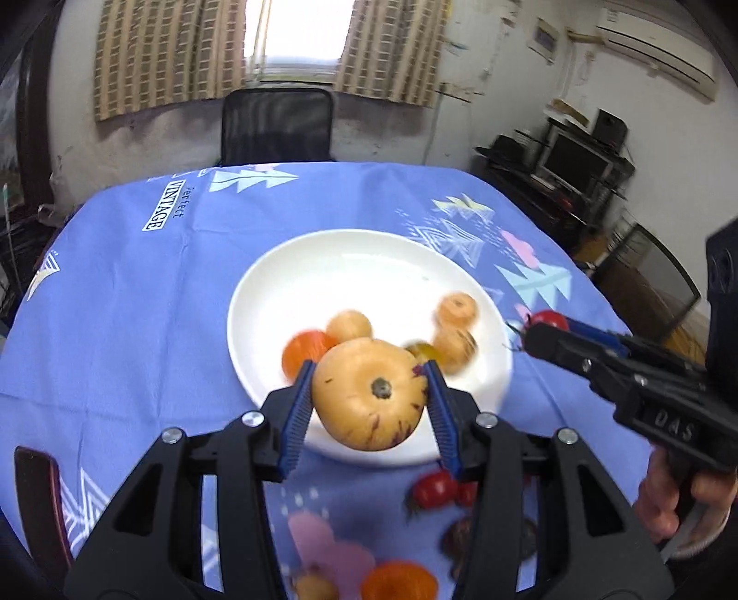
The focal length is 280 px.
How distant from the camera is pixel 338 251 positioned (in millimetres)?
310

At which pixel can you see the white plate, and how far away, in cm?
[350, 272], 30.4 cm

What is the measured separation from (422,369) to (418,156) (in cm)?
148.1

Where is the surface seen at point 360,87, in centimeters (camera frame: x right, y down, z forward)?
(-3.2, -84.1, 93.8)

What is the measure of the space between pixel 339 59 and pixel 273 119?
1.190ft

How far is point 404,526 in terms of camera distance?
5.66 inches

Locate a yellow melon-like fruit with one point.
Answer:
(369, 392)

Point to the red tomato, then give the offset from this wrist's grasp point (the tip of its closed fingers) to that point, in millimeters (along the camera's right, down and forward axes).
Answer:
(547, 318), offset (88, -22, -11)

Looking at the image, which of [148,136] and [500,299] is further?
[148,136]

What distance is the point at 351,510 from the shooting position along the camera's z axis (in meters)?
0.148

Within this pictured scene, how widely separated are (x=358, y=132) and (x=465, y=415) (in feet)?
4.512

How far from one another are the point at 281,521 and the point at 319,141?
109.9cm

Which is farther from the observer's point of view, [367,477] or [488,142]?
[488,142]

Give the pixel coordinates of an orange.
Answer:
[399, 581]

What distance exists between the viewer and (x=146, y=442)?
0.457 ft

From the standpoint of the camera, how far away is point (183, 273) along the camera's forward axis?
0.866 ft

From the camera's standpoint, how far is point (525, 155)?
4.450ft

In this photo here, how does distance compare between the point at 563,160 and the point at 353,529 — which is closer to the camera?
the point at 353,529

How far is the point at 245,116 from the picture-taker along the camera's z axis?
798 mm

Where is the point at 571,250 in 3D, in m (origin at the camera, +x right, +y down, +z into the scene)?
(1.020, -0.213, 1.151)

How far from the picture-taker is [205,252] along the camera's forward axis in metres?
0.293
